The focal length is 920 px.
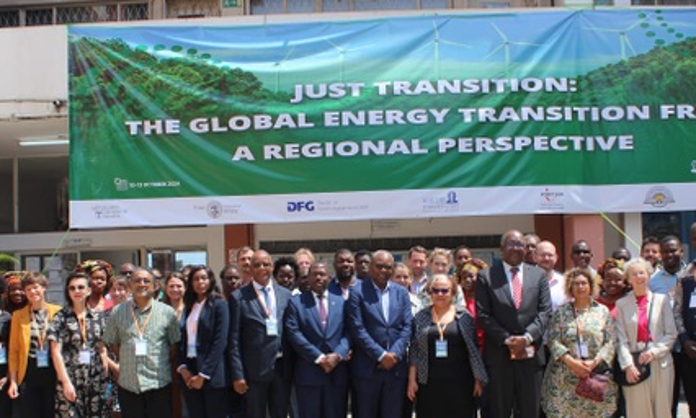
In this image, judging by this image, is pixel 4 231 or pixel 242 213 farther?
pixel 4 231

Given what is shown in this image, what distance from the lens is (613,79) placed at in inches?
429

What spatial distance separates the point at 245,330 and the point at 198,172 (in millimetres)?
4291

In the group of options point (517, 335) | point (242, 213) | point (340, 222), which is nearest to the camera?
point (517, 335)

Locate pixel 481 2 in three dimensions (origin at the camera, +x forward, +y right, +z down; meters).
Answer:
(13.78, 1.98, -3.08)

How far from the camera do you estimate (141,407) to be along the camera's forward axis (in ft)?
21.7

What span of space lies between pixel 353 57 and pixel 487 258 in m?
3.77

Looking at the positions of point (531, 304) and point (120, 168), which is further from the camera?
point (120, 168)

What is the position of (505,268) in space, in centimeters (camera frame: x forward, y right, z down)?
(669, 115, 44)

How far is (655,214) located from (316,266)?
820cm

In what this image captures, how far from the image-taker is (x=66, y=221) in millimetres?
13623

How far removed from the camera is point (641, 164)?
35.3ft

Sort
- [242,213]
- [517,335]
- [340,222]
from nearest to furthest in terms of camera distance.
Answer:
[517,335] < [242,213] < [340,222]

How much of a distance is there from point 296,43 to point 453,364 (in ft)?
17.9

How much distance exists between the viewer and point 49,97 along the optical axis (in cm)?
1126

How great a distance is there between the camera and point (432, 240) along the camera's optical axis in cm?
1303

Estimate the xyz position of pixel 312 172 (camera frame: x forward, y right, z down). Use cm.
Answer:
(1069, -41, -43)

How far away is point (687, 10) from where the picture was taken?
1108 cm

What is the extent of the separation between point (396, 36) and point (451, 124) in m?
1.27

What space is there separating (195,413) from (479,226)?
715 centimetres

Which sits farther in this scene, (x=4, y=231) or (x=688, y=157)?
(x=4, y=231)

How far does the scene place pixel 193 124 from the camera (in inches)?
421

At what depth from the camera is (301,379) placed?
21.8 feet
